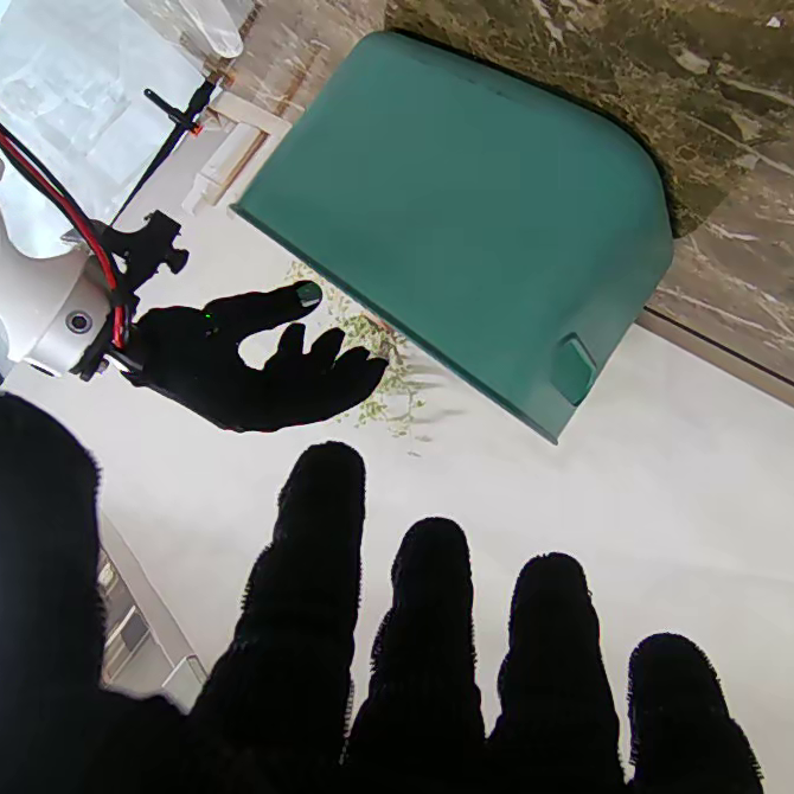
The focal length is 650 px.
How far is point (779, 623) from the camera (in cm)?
52.5
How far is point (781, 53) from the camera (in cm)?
21.2
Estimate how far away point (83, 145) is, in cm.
237.6
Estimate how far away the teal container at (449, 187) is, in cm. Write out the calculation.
Actual size ≈ 13.9 cm
Opposite edges: (394, 325), (560, 97)
Size in the image = √((560 - 394)² + (325 - 97)²) = 282 px
Distance from the camera = focal length · actual size / size in the image = 650 · 13.9 / 282 = 32.0 cm
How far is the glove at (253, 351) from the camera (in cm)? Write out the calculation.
Actual size ≈ 9.0 cm
Opposite edges: (242, 294), (268, 430)
Size in the image = √((268 - 242)² + (430 - 294)²) = 138 px
Distance from the camera = focal length · actual size / size in the image = 650 · 9.0 / 138 = 42.4 cm
